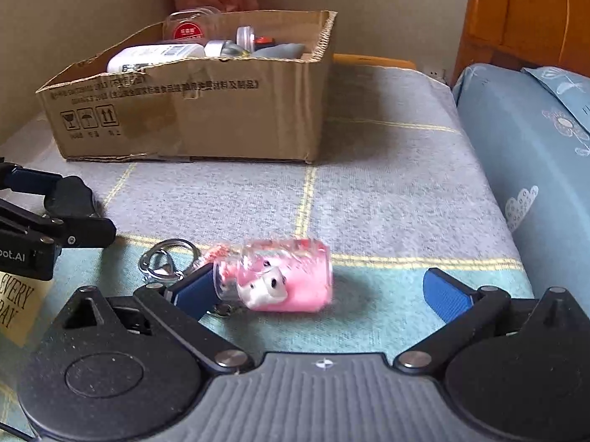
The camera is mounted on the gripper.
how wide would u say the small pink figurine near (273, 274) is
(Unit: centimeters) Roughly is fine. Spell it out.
Three centimetres
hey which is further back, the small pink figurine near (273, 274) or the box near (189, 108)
The box
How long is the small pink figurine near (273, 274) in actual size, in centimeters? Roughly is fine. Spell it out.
Five centimetres
